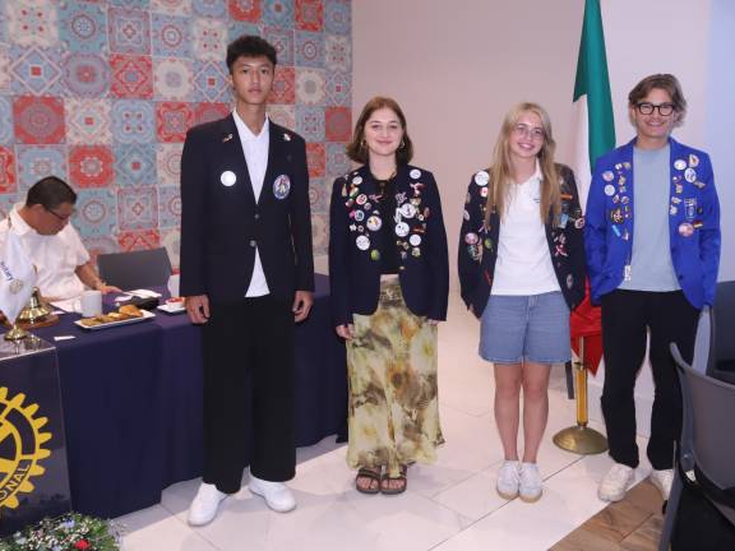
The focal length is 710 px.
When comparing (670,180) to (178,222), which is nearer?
(670,180)

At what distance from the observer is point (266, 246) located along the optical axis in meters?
2.54

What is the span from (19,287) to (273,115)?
4244 millimetres

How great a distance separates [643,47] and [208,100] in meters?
3.83

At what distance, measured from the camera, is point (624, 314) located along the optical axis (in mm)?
2596

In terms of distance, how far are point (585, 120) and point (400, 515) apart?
6.62ft

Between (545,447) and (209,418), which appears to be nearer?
(209,418)

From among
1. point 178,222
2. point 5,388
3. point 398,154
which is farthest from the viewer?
point 178,222

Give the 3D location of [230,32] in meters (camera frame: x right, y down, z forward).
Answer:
(-1.16, -2.06, 6.06)

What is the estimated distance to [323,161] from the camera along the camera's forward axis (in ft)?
22.8

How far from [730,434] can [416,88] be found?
17.7 ft

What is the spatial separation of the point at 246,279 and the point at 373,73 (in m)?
4.96

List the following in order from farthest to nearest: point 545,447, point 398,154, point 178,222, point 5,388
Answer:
point 178,222 > point 545,447 > point 398,154 > point 5,388

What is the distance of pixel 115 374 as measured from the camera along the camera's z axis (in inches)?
101

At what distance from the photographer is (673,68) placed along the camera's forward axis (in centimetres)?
320

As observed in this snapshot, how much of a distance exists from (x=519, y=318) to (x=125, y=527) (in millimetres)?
1587

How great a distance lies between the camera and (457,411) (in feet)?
12.3

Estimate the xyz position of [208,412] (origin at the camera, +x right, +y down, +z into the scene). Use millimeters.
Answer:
(-579, 502, 2617)

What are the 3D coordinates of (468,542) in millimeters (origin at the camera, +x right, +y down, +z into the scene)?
(360, 947, 2484)

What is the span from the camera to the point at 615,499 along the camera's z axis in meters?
2.73

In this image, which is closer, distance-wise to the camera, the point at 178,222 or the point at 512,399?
the point at 512,399

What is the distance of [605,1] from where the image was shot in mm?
3395

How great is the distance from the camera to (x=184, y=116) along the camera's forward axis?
587 cm
